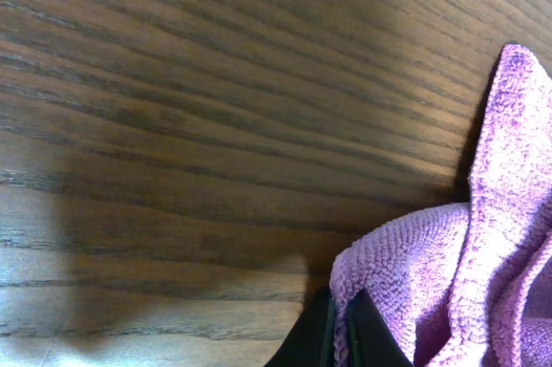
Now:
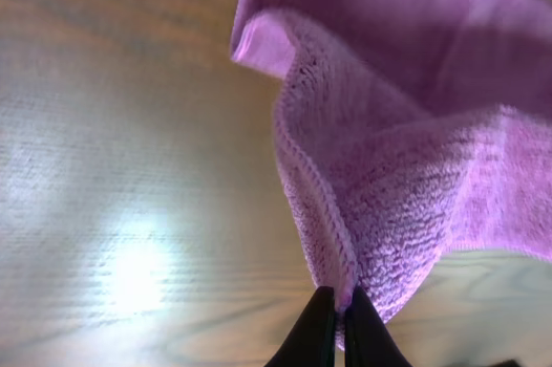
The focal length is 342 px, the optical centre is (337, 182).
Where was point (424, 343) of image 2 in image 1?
out of view
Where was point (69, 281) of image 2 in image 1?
out of view
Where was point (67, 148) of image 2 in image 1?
out of view
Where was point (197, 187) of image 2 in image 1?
out of view
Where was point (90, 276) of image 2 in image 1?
out of view
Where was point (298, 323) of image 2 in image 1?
on the gripper
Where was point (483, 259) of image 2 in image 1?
out of view
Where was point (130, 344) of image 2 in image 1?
out of view
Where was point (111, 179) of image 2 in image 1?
out of view
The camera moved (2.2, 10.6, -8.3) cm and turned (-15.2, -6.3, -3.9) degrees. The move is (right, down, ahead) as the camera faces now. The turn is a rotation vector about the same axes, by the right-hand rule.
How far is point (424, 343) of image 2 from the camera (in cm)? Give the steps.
Same point in image 1: out of view, so can't triangulate
Depth ≈ 43.0 cm
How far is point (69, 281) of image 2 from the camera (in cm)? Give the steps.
Same point in image 1: out of view, so can't triangulate
Depth ≈ 21.4 cm
